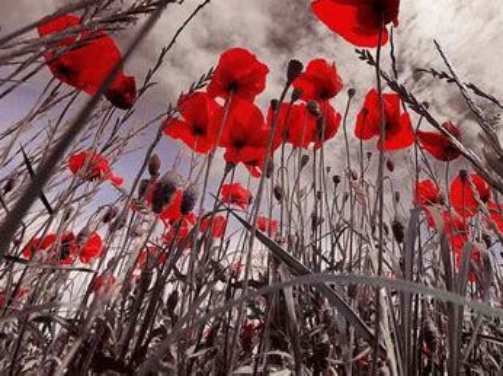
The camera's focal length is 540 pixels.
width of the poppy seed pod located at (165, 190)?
1.0 centimeters.
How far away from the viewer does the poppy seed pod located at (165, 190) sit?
24.7 centimeters.
